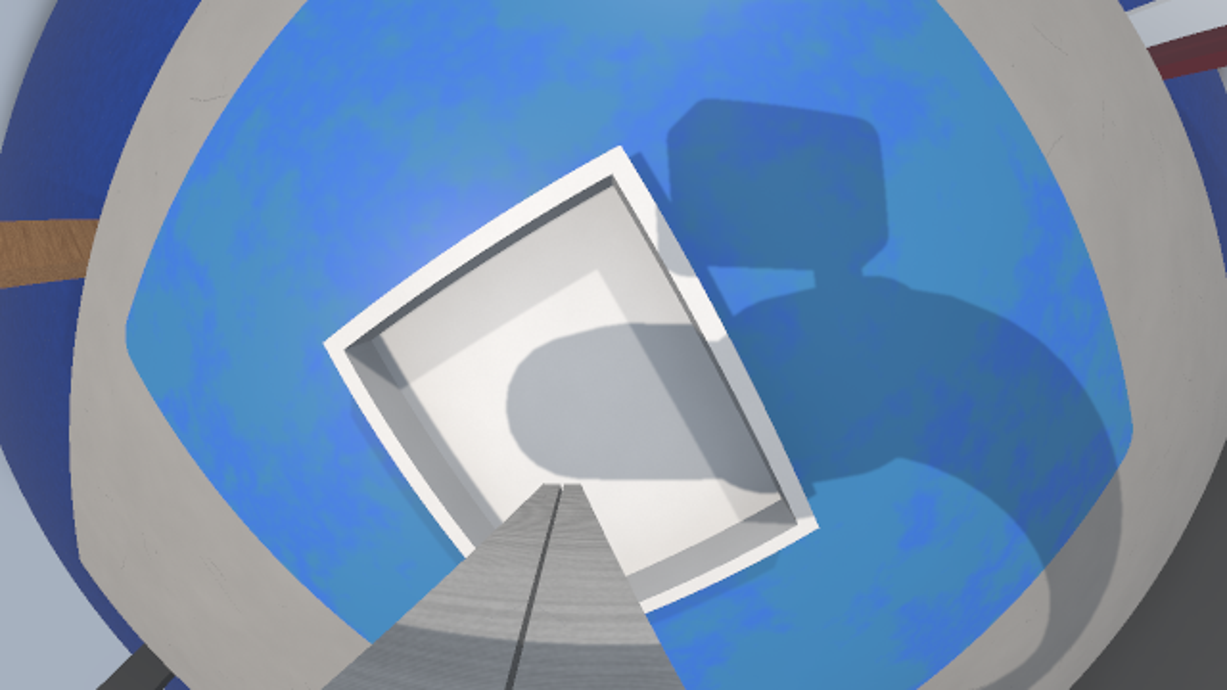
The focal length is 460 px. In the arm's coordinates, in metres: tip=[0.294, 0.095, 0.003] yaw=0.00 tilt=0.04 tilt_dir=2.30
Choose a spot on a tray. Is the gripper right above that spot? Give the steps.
Tray: at (578, 388)
Spot straight below the gripper: (575, 440)
Error right in the image ≈ 0.000 m
Error up in the image ≈ 0.017 m
Image right, in the arm's axes = (cos(yaw), sin(yaw)) = (cos(0.00), sin(0.00)) = (1.000, 0.000)
Image up, in the arm's axes = (-sin(yaw), cos(yaw)) = (0.000, 1.000)
Move = error right * image right + error up * image up = 0.000 * (1.000, 0.000) + 0.017 * (0.000, 1.000) = (0.000, 0.017) m
Target = tip + move = (0.294, 0.095) + (0.000, 0.017) = (0.294, 0.112) m
Length of the move = sqrt(0.000^2 + 0.017^2) = 0.017 m
Lined up (within 0.02 m)? 0.017 < 0.02, so yes
